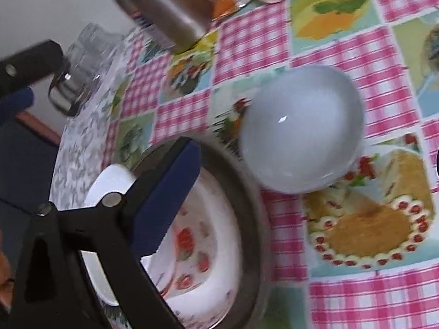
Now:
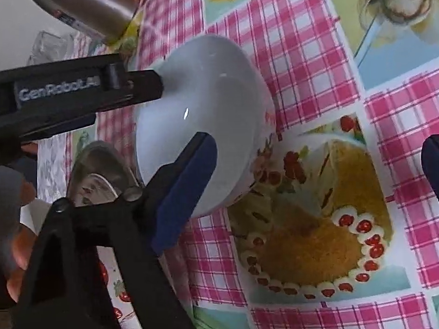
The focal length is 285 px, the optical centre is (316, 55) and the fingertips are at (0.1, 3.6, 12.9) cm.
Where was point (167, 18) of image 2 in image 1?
[250, 43]
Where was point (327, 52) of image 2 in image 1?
[397, 90]
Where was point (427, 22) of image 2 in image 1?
out of view
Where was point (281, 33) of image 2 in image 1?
[361, 72]
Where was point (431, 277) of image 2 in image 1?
out of view
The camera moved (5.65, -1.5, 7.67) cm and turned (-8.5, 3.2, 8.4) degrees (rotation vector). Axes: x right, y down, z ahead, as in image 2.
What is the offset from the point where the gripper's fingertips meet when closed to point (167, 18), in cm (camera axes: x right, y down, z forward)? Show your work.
In image 1: (250, 43)
Lens distortion: too large to triangulate
Depth ~ 30.3 cm
Right of the camera ~ -17.7 cm
Down from the camera ~ -4.4 cm
Offset = (right, down, depth) - fingertips = (-17.7, -4.4, 30.3) - (0.1, 3.6, 12.9) = (-17.8, -8.0, 17.4) cm
Between the fingers? no
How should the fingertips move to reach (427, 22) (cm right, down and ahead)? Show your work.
In image 1: out of view, so can't triangulate
Depth ~ 16.9 cm
Right of the camera ~ 7.0 cm
Down from the camera ~ -2.1 cm
Offset = (right, down, depth) - fingertips = (7.0, -2.1, 16.9) - (0.1, 3.6, 12.9) = (6.9, -5.7, 4.0) cm
Between the fingers? no
